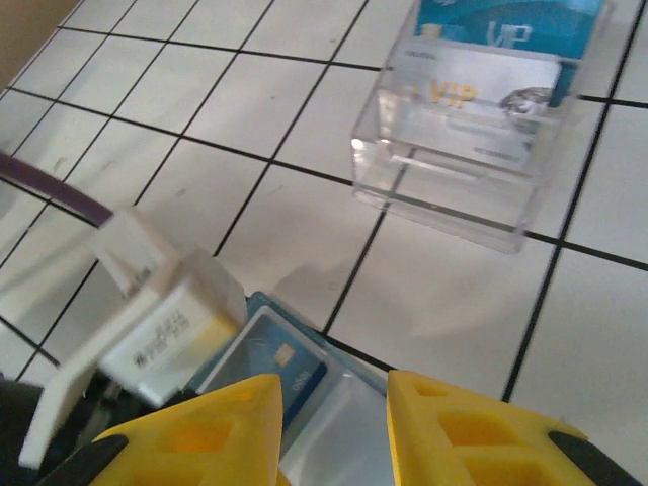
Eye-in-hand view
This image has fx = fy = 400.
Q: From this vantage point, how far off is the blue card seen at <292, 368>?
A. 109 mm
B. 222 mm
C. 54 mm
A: B.
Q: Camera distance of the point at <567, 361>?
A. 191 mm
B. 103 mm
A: A.
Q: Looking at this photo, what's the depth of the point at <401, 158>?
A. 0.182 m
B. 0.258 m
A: B.
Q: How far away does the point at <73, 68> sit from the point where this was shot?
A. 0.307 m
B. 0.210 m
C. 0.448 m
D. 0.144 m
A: C.
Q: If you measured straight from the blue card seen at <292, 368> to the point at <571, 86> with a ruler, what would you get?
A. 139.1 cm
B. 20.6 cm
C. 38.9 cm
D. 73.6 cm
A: B.
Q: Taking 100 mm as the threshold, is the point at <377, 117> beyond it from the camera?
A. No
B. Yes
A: B.
